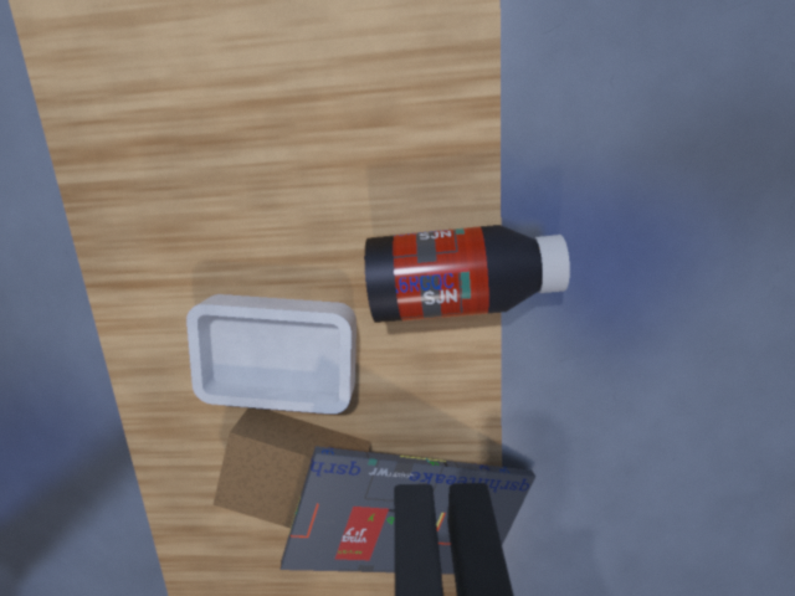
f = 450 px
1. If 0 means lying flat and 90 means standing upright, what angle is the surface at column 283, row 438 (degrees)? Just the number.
90
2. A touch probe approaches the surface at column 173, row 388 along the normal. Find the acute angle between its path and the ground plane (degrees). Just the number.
90
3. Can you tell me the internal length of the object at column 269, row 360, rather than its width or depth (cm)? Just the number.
8.6
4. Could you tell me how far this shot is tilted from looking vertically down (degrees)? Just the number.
17
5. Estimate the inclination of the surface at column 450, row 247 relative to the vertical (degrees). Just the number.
43
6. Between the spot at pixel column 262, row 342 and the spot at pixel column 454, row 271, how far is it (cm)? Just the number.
13.5
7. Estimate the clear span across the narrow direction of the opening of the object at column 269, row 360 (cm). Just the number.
5.3
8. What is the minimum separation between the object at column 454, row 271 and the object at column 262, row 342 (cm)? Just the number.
1.7
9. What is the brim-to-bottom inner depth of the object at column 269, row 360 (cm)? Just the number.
1.5
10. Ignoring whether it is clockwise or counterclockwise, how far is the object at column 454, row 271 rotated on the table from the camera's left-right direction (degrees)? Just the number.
6
